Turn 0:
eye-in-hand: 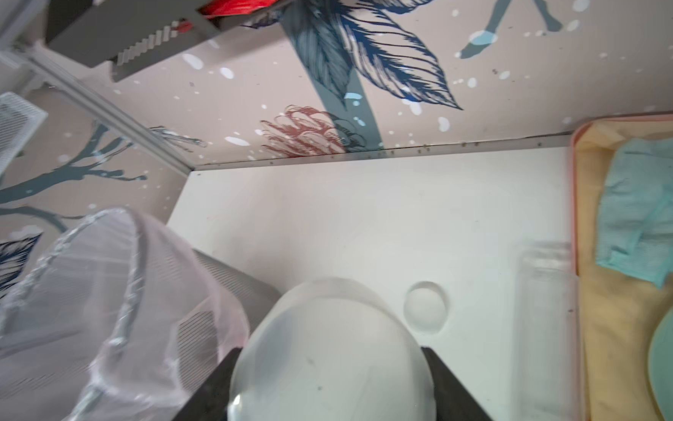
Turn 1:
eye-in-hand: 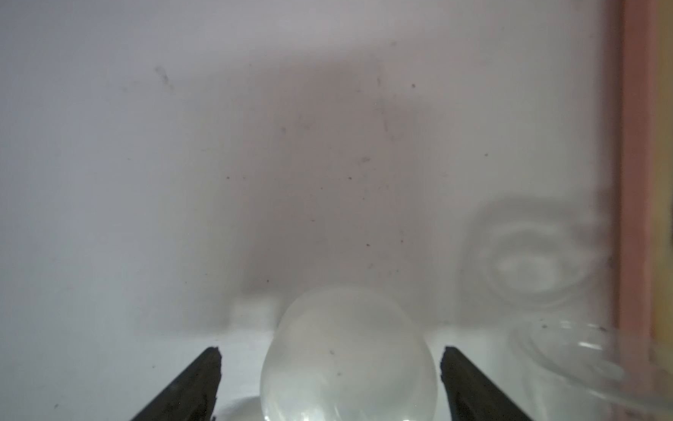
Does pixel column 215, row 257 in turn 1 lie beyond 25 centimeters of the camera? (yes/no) no
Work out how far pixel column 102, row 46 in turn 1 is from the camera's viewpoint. Roughly 10.4 centimeters from the viewpoint.
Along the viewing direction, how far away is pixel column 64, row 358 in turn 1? Depth: 10.6 centimeters.
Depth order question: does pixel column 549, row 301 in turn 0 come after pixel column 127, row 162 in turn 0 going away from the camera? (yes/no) no
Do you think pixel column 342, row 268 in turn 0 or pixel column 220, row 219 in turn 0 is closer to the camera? Pixel column 342, row 268 in turn 0 is closer.
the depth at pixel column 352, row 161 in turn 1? It's about 10.8 centimeters away.
